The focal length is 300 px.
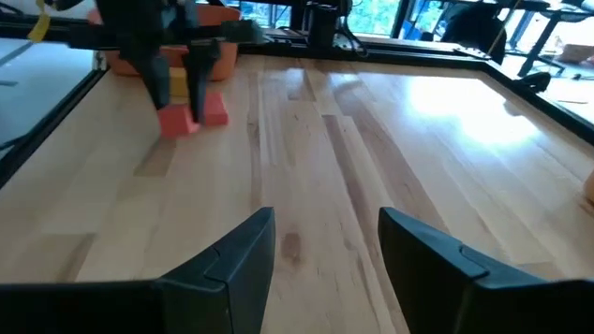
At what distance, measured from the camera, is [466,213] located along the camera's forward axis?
0.307m

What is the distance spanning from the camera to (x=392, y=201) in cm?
30.9

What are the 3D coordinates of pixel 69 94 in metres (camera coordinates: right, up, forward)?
(-0.297, 0.095, 0.402)

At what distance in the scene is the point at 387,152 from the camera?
1.235 feet

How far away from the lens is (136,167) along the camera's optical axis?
30.7 cm

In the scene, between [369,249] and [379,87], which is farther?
[379,87]

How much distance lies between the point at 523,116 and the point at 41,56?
78.5 cm

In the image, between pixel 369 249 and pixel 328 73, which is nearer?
pixel 369 249

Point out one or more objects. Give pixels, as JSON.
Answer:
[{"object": "orange bin", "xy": [223, 63]}]

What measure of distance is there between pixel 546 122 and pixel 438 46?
1.032 feet

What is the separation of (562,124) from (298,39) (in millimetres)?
490

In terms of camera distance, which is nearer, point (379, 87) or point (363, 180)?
point (363, 180)

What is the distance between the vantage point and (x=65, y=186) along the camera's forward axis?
278mm

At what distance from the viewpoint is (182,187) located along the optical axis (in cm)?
29.3

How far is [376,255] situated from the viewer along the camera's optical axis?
0.256 metres

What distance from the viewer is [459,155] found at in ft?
1.276

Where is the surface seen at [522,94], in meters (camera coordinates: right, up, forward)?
(0.429, 0.139, 0.570)

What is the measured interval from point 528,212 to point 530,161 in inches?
4.63
